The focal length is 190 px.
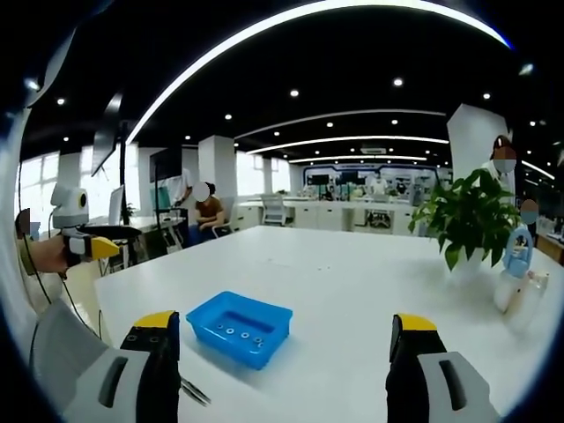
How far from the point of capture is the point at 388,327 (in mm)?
289

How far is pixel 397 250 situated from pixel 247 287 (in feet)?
2.092

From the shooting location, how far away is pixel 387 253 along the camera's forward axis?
0.685 metres

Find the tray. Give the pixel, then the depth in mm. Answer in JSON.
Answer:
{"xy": [239, 327], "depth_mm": 325}

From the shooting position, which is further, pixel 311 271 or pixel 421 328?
pixel 311 271

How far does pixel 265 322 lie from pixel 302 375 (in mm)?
141

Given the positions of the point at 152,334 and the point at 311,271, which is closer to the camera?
the point at 152,334

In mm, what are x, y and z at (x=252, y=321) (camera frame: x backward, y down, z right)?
(-344, 197, -66)

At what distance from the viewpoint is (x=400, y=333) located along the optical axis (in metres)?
0.071

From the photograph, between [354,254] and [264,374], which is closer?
[264,374]

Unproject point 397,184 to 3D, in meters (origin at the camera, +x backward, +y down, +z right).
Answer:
(-4.822, -1.254, 3.454)

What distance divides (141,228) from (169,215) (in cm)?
55.2

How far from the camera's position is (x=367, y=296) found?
41.2 centimetres

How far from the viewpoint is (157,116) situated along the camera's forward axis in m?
2.410

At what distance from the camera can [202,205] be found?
7.034 ft

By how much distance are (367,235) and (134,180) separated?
4378 millimetres

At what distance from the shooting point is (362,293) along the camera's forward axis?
42.7 centimetres

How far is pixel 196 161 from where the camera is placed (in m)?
4.344
